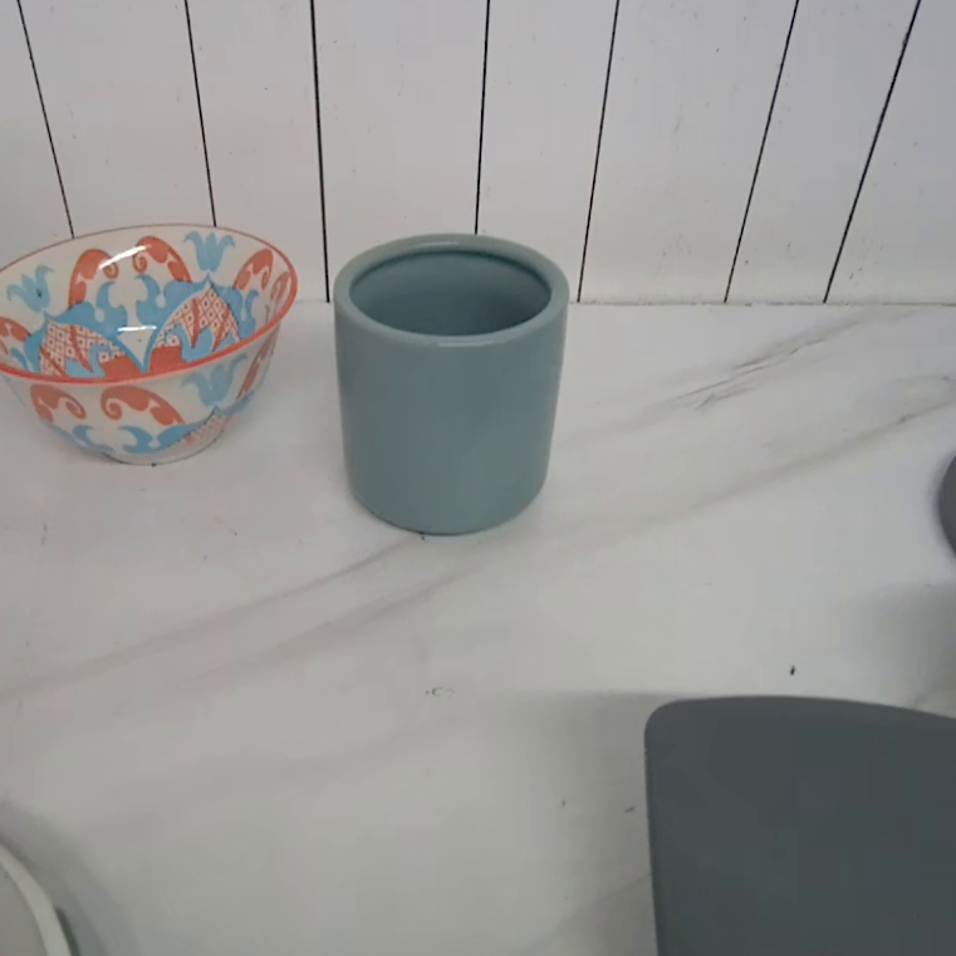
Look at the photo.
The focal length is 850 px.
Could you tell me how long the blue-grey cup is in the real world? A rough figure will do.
~4 in
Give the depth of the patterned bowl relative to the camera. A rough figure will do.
~14 in
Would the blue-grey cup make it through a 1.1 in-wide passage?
No
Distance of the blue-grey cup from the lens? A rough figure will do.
~11 in
